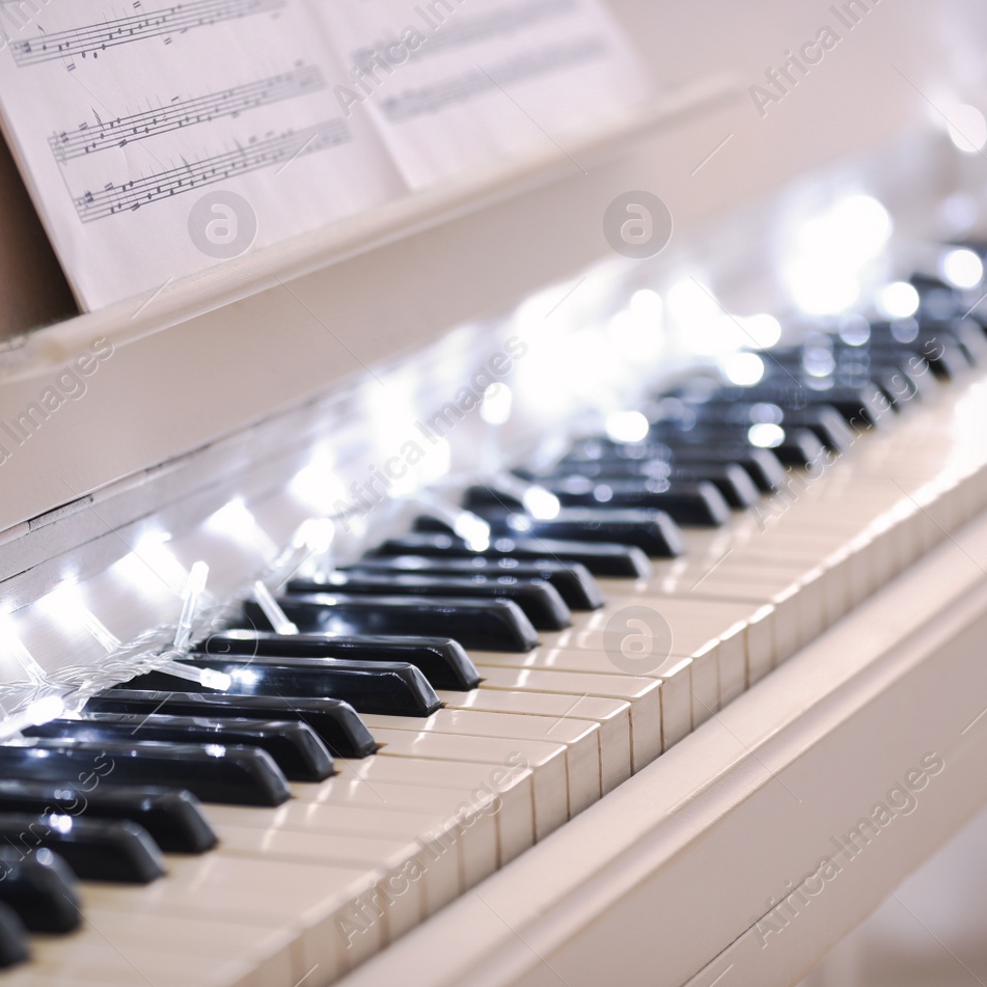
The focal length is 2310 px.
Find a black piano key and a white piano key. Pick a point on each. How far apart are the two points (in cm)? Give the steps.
Black piano key: at (21, 833), depth ≈ 45.6 cm
White piano key: at (360, 828), depth ≈ 46.5 cm
Gap across the image ≈ 6.7 cm
Depth gap = 46.5 − 45.6 = 0.9 cm
Distance = √(gap across the image² + depth gap²) = √(6.7² + 0.9²) = 6.8 cm
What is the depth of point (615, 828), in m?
0.495
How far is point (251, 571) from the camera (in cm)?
59.2
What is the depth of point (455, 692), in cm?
53.2
